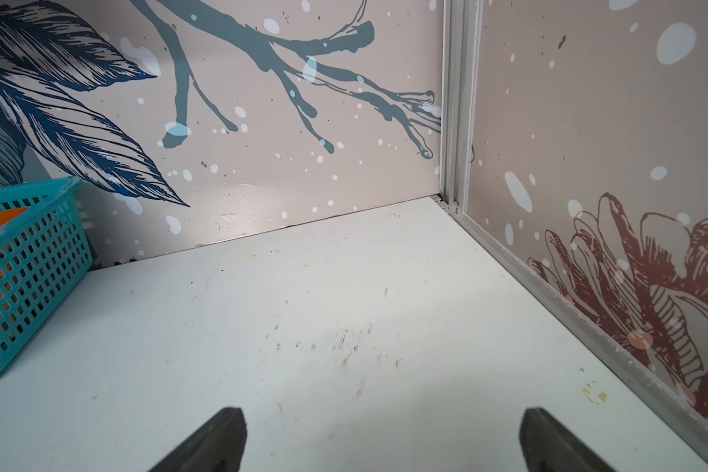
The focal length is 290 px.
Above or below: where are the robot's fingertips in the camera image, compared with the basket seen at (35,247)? below
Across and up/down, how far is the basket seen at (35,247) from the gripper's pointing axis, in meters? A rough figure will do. 0.37 meters to the left / 0.04 meters down
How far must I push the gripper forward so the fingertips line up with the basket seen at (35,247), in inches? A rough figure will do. 9 inches
